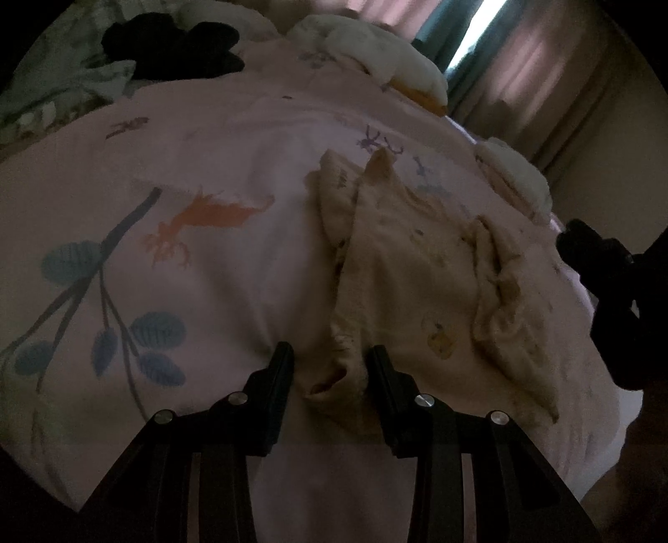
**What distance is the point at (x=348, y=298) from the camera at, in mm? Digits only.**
120

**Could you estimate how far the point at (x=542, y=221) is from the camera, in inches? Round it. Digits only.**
20

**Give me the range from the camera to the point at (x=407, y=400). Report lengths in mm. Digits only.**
80

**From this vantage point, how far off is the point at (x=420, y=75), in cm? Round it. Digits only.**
54

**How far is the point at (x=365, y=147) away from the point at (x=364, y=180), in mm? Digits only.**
193

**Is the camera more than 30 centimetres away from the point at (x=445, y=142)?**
Yes.

